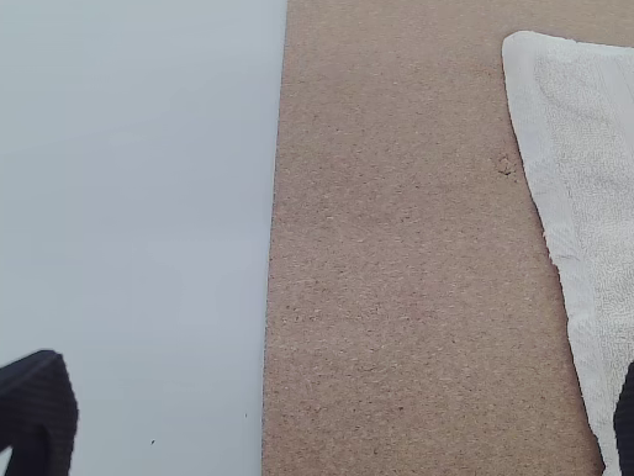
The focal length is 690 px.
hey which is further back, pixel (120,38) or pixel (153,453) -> Pixel (120,38) is the more distant one.
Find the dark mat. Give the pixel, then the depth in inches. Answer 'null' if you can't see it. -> null
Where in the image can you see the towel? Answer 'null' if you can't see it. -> (628,172)
